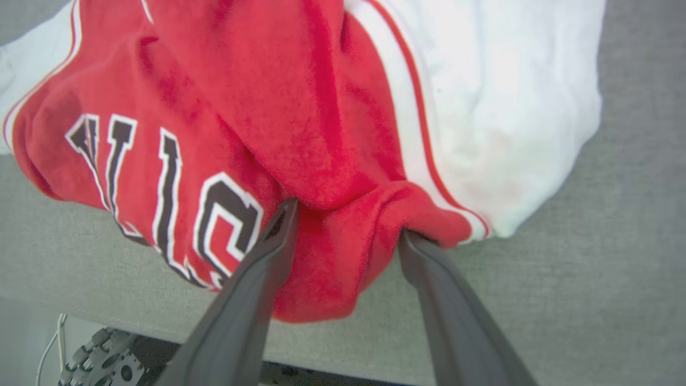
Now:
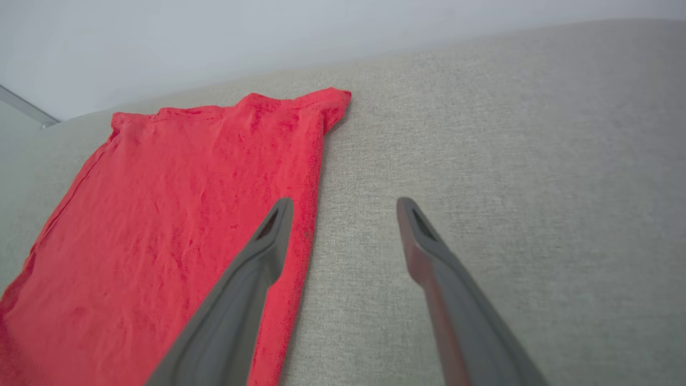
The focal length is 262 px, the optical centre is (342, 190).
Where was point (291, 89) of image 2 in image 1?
out of view
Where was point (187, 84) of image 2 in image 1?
out of view
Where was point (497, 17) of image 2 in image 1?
out of view
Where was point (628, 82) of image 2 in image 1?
out of view
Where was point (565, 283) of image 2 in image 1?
out of view
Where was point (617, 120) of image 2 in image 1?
out of view
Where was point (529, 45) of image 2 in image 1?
out of view
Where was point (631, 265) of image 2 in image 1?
out of view
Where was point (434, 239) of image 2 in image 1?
on the gripper
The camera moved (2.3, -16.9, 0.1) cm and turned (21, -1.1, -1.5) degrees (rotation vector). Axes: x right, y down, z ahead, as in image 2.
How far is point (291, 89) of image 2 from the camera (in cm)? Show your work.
Same point in image 1: out of view, so can't triangulate
Depth ≈ 30.1 cm
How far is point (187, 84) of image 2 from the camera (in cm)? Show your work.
Same point in image 1: out of view, so can't triangulate
Depth ≈ 58.6 cm
